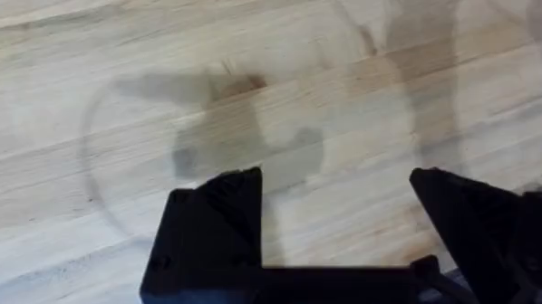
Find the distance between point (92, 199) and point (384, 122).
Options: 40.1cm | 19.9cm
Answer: 40.1cm
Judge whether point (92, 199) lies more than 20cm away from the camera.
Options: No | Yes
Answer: Yes
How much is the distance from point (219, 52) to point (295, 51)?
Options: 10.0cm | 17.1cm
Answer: 10.0cm
